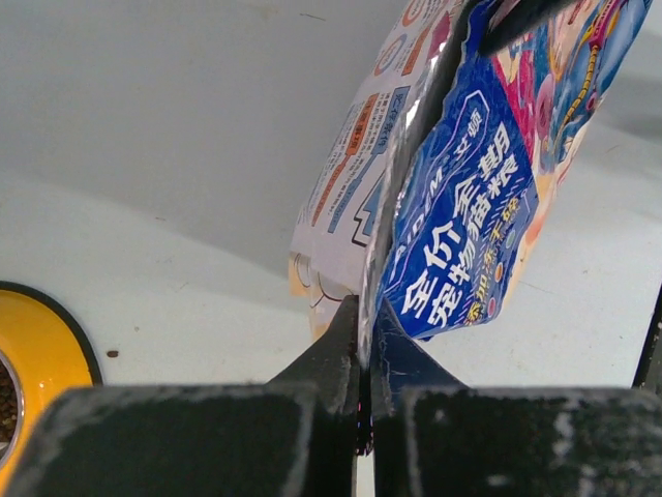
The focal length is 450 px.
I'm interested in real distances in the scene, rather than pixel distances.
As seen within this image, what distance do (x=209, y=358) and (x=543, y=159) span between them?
0.336 meters

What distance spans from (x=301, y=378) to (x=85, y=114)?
1.511 feet

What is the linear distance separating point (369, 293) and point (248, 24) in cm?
40.2

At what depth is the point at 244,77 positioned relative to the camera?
1.422ft

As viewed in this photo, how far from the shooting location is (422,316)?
0.588 feet

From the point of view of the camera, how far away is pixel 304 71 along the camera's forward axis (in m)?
0.427

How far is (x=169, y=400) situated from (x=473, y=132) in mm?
142

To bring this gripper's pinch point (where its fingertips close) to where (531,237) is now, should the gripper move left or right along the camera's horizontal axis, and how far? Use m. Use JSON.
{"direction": "right", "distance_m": 0.110}

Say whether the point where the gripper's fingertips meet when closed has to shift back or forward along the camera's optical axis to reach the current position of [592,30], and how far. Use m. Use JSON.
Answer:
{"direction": "forward", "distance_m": 0.078}

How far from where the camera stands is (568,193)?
395 mm

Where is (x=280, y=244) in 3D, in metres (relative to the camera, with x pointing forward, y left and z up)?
(0.422, 0.046, 0.003)

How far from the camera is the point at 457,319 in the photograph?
202 millimetres

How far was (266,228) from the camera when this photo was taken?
0.424m

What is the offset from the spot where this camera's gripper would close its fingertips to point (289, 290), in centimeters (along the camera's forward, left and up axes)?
(26.9, 5.0, -2.1)

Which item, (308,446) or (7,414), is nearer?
(308,446)

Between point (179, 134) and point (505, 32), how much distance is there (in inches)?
14.84

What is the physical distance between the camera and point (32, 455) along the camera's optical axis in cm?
3.3

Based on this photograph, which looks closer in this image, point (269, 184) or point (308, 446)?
point (308, 446)

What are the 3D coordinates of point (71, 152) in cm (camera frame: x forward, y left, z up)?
(44.9, 24.7, 9.2)

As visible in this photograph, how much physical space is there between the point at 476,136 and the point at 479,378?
303mm

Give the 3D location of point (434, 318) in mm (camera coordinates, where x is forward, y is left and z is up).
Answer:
(187, -45, -30)

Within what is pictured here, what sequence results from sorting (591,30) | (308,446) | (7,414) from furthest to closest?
(7,414)
(591,30)
(308,446)

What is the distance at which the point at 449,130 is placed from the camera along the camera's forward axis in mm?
139

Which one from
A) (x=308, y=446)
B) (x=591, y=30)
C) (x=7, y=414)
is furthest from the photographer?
(x=7, y=414)

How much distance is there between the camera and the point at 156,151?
44.0 cm

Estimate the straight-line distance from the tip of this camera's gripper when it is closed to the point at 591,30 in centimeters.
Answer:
20.2

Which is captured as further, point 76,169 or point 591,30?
point 76,169
